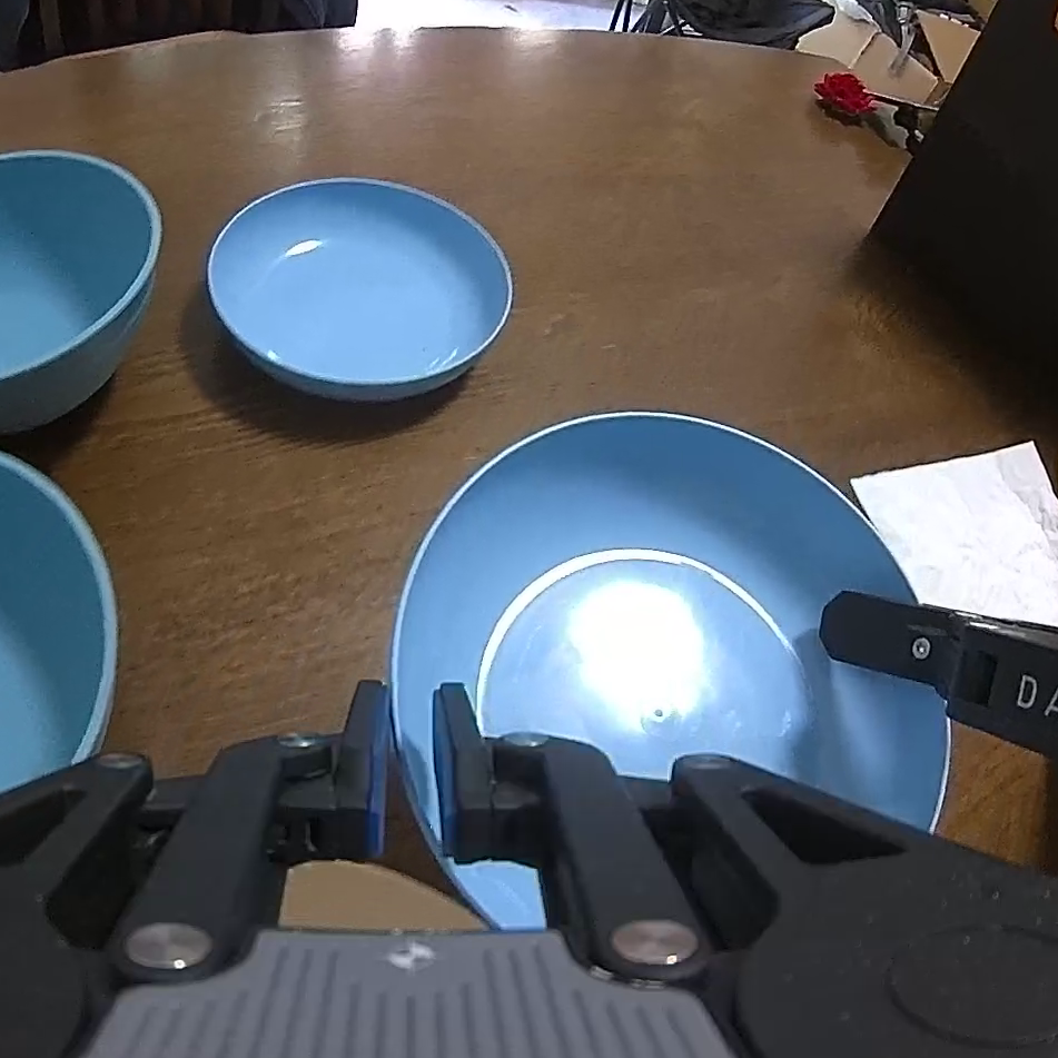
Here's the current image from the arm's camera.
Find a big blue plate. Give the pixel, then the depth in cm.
664,625, 20 cm
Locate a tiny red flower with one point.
844,91
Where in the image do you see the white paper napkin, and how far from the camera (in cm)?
976,525, 39 cm
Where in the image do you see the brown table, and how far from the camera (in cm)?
642,203, 50 cm
